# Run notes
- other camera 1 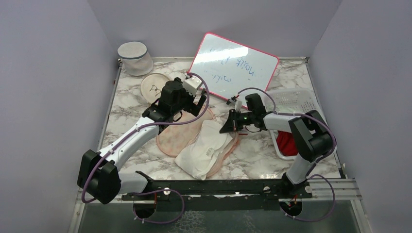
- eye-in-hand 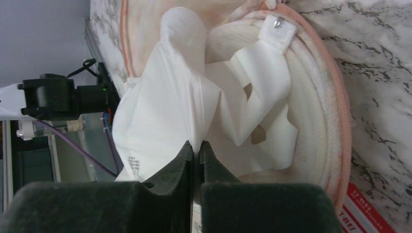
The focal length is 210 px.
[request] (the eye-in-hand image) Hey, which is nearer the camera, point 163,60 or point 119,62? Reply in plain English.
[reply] Point 163,60 is in front.
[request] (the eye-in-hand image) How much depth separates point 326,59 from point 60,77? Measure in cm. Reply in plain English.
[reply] Point 60,77 sits 31.8 centimetres further back.
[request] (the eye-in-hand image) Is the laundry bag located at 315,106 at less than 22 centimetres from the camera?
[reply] yes
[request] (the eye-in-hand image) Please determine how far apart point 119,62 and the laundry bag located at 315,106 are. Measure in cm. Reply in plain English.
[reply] About 39.2 centimetres apart.
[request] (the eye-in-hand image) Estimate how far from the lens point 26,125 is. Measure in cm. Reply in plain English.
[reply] It's about 70.8 centimetres away.
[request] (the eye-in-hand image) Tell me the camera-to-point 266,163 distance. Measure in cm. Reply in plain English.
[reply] Around 13.7 centimetres.
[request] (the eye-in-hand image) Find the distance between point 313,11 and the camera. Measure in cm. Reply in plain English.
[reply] 12.0 centimetres or so.
